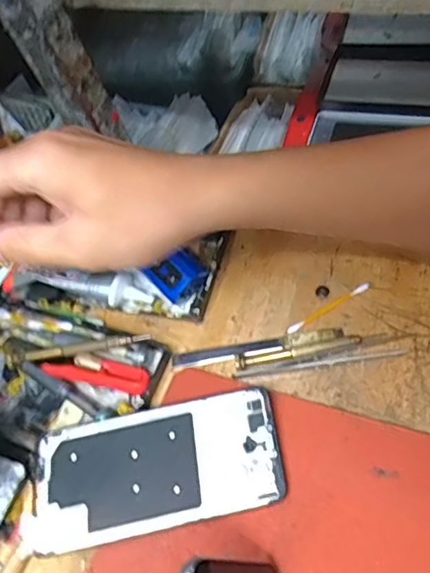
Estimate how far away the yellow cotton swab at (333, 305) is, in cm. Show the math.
Edge pixels: (286, 332), (369, 284)
Actual size across the line of sight ~ 7.5 cm
Size in pixels = sqrt((369 - 286)**2 + (332 - 284)**2) = 96 px
Focal length ~ 540 px
Depth = focal length * actual size / size in pixels = 540 * 7.5 / 96 = 42.2 cm
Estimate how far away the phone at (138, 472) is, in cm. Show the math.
Edge pixels: (23, 532), (285, 470)
Actual size across the line of sight ~ 17.4 cm
Size in pixels = sqrt((285 - 23)**2 + (532 - 470)**2) = 269 px
Depth = focal length * actual size / size in pixels = 540 * 17.4 / 269 = 34.9 cm
